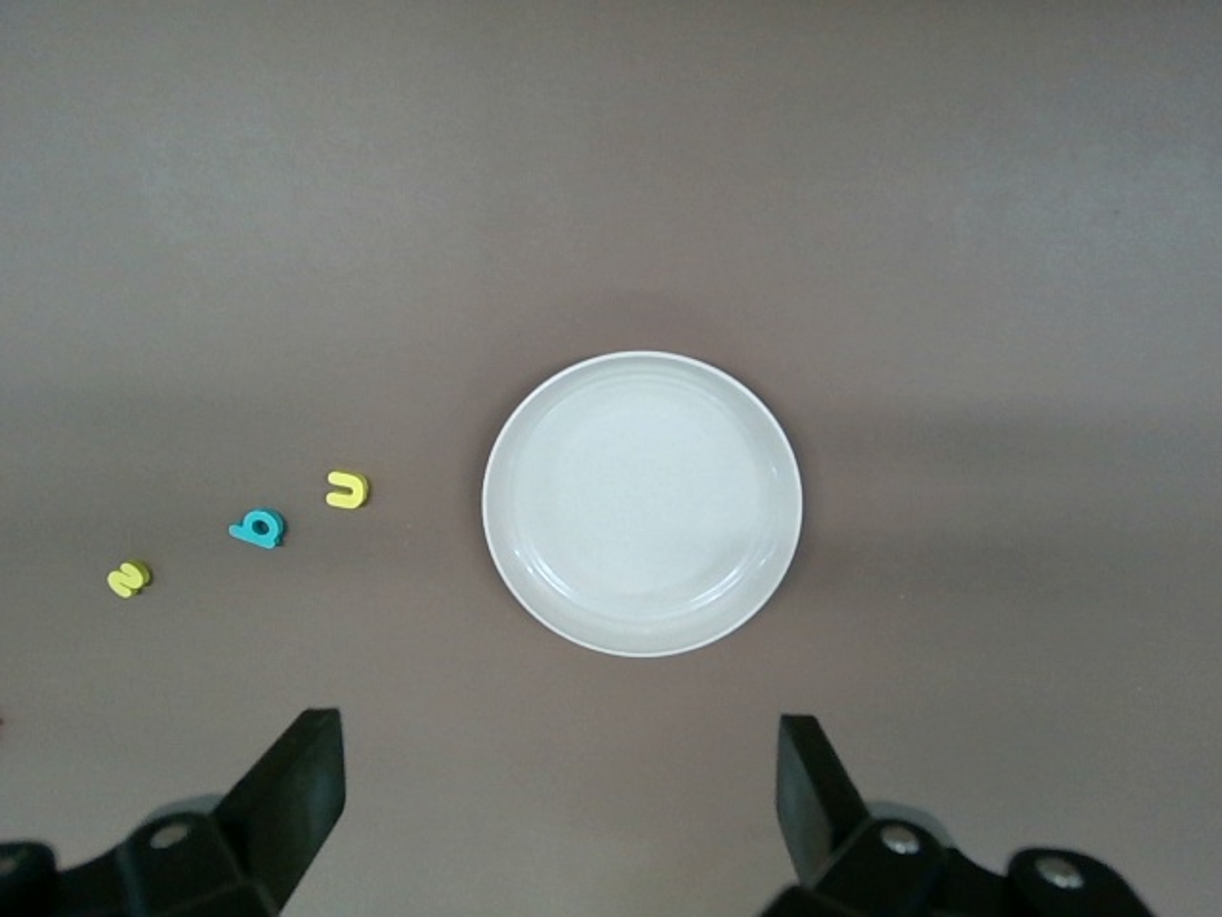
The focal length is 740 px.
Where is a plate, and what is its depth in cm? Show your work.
Pixel: (642, 482)
Edge pixels: (484, 504), (800, 504)
Size in pixels = 800 - 484 = 316 px
Actual size ~ 19.7 cm
Depth = focal length * actual size / size in pixels = 740 * 19.7 / 316 = 46.1 cm
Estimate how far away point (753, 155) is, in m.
0.430
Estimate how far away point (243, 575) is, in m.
0.506
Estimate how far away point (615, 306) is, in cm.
45.4
